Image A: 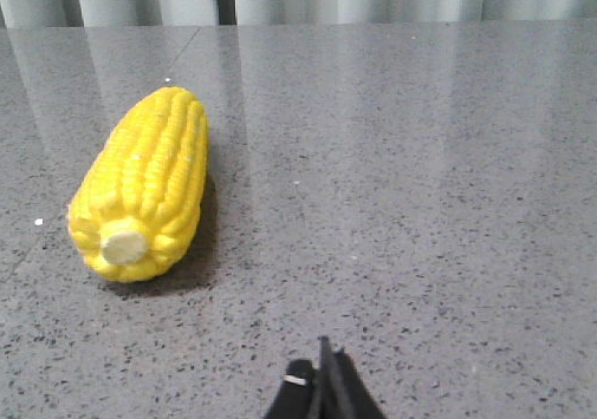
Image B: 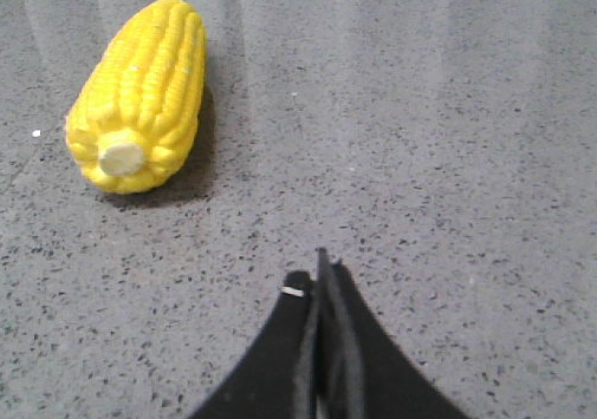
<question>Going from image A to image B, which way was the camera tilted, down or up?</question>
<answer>Down.</answer>
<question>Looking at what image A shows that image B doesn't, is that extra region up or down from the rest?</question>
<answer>Up.</answer>
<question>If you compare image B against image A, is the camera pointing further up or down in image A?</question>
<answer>Up.</answer>
